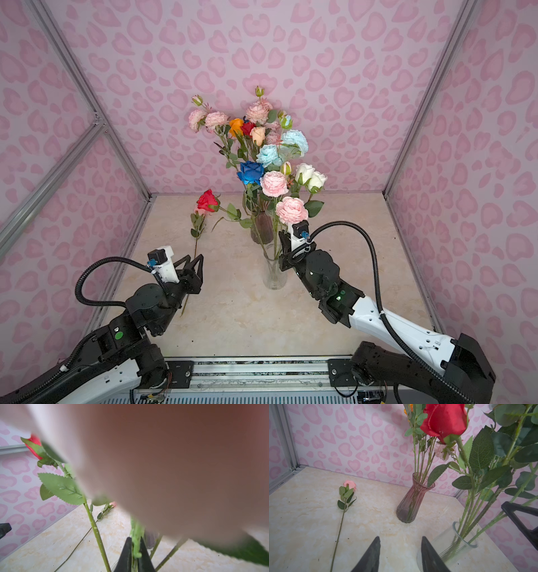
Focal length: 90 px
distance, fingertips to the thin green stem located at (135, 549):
0.021 meters.
